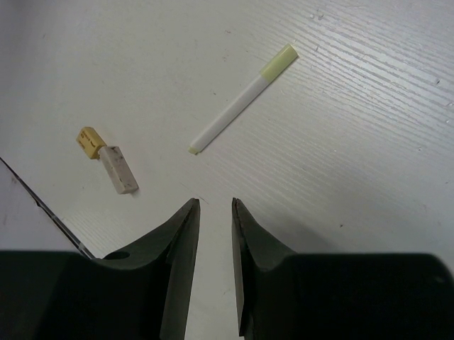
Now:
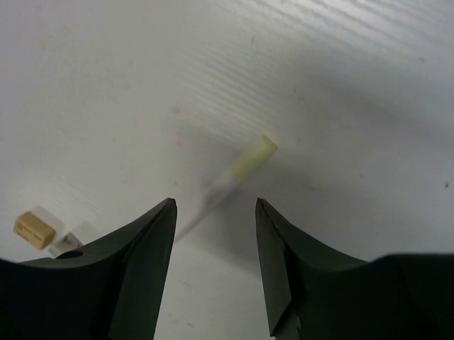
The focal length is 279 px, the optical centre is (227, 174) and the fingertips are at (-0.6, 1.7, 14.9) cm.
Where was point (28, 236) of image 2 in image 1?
[85, 143]
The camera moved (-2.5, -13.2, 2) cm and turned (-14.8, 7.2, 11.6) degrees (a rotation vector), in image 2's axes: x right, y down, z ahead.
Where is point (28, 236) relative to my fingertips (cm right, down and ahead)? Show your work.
In image 1: (85, 143)
Lens distortion: small
Without the rotation = (85, 143) rotated by (14.8, -7.2, -11.6) degrees = (17, 99)
Shift in y = 99 - 236 = -137 px
Pixels from centre = 99 - 174 = -75 px
Depth = (focal length · move down - pixels from centre · move ahead) / shift = (279 · (-13.2) - (-75) · 2) / (-137) = (-3682.8 - (-150)) / (-137) = -3532.8 / (-137) = 25.8 cm
Right of the camera ≈ -18.7 cm
Down from the camera ≈ 5.8 cm
Offset = (right, down, depth) - fingertips = (-18.7, 5.8, 25.8) - (-0.6, 1.7, 14.9) = (-18.1, 4.1, 10.9) cm
Between the fingers? no
